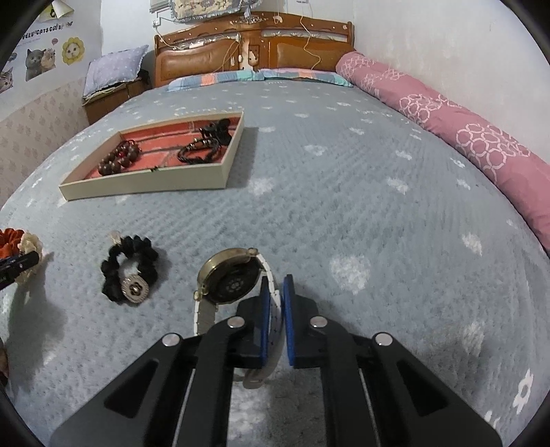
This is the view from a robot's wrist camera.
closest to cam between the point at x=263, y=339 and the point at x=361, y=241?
the point at x=263, y=339
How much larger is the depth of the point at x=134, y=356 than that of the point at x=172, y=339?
about 0.047m
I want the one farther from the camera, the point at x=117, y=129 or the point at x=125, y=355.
the point at x=117, y=129
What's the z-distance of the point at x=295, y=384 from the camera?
about 0.105m
